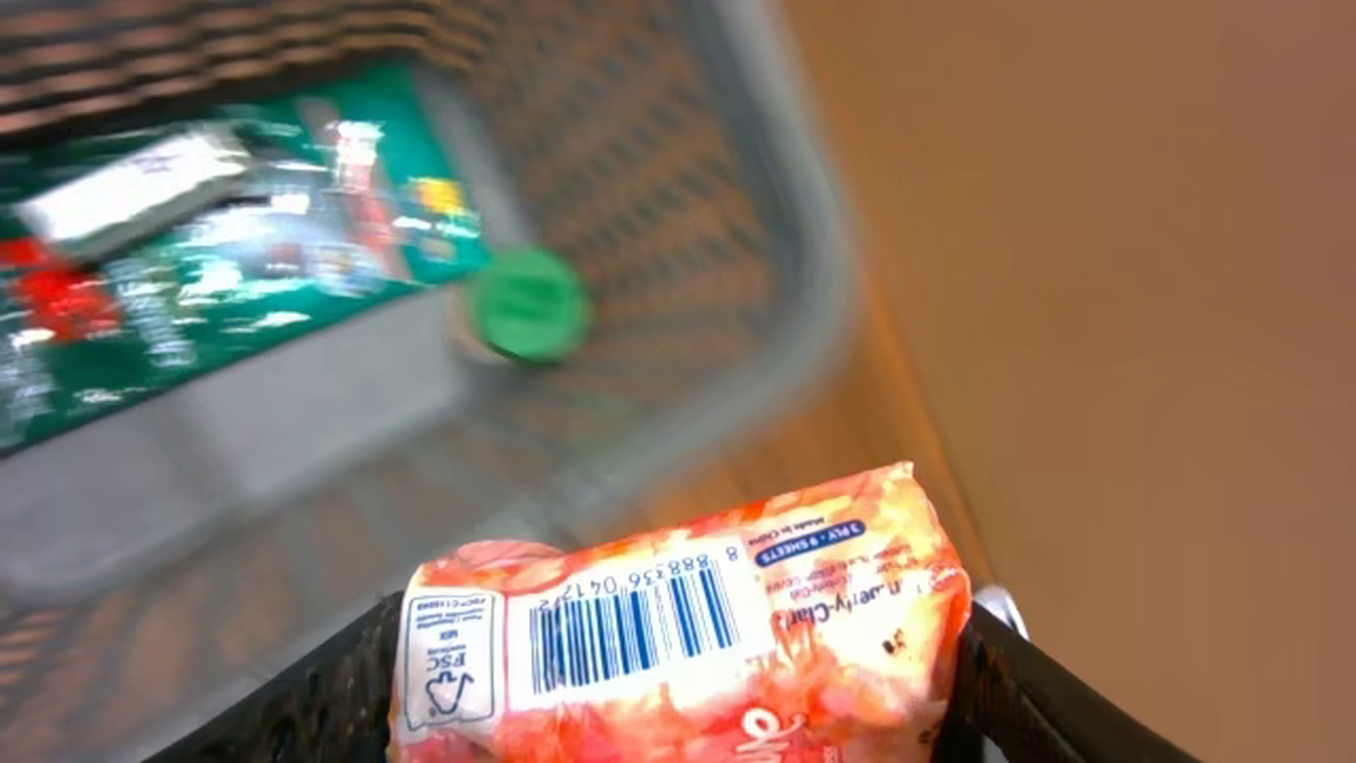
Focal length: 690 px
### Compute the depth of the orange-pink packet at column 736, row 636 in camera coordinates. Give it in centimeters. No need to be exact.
8 cm.

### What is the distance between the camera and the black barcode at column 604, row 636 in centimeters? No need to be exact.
8 cm.

